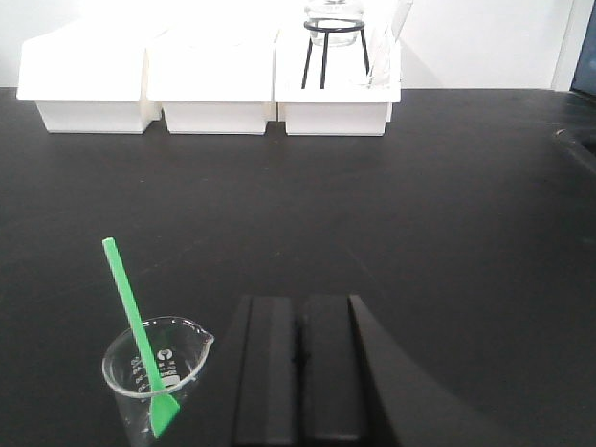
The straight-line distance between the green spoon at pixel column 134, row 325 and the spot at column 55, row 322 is 5.2 in.
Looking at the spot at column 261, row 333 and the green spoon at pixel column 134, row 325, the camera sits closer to the spot at column 261, row 333.
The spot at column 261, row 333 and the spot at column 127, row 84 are 22.3 in apart.
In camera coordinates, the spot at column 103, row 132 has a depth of 24.8 in.
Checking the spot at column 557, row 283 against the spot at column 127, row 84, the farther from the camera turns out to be the spot at column 127, row 84.
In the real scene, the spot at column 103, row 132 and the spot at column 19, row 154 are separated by 4.0 in, point to point.
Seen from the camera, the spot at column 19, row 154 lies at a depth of 22.7 in.
